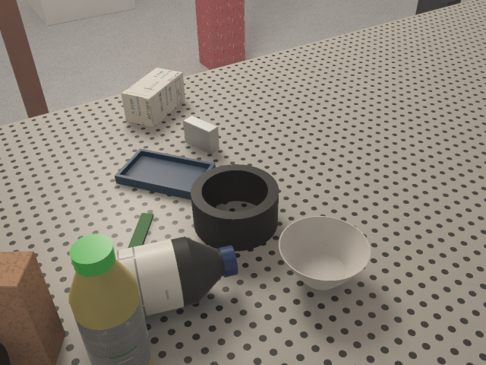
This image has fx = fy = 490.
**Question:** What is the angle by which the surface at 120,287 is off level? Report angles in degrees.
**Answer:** 67°

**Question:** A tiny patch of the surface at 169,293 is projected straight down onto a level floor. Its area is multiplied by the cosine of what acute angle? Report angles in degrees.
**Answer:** 73°

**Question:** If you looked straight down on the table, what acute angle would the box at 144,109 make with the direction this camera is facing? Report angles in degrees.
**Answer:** 25°

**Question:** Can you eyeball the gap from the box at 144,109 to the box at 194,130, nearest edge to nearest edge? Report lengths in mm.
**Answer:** 70 mm

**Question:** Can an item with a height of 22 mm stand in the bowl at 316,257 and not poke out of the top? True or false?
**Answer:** true

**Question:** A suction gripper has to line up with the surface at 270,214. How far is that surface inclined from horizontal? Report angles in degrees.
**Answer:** 90°

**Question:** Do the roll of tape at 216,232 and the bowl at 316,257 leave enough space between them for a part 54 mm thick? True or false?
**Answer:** false

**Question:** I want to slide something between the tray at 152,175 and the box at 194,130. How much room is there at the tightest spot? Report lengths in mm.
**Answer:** 34 mm

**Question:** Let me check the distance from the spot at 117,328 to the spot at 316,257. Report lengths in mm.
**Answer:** 235 mm

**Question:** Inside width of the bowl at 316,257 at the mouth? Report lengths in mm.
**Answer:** 89 mm

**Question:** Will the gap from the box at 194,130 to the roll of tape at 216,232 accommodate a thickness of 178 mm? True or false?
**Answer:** false

